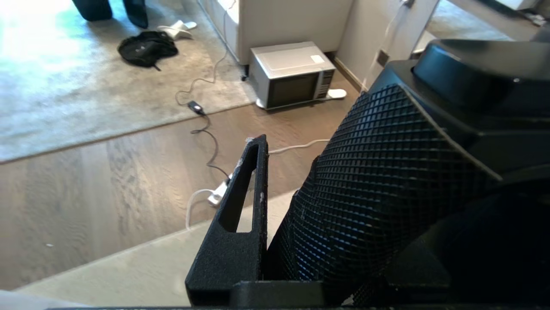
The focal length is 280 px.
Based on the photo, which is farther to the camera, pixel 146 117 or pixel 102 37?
pixel 102 37

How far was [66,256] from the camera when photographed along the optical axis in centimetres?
119.2

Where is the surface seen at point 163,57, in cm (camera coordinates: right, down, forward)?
(-82.8, -75.1, 204.8)

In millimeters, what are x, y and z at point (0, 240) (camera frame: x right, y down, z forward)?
(-1197, 356, 1204)

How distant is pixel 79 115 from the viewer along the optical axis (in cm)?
165.2

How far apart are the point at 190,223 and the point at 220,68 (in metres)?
1.218

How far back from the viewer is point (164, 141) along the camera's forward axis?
161.4 cm

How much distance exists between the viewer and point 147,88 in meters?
1.840

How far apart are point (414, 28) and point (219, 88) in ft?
4.102

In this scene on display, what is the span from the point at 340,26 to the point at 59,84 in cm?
194.8

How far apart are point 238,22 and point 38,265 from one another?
61.54 inches

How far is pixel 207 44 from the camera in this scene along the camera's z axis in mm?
2226

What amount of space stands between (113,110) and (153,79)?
0.350 metres

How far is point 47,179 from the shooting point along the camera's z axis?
1402 mm

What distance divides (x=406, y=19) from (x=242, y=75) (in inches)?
43.06

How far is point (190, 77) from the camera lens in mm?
1958

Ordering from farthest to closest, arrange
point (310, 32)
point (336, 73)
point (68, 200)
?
point (336, 73), point (310, 32), point (68, 200)

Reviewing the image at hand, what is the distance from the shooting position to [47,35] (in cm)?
205.8

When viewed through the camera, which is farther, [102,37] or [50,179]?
[102,37]

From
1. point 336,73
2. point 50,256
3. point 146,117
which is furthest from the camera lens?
point 336,73

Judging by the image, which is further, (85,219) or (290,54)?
(290,54)

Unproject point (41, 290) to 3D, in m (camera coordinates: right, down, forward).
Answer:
(-0.350, 0.197, 0.413)

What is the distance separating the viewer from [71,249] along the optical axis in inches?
47.78
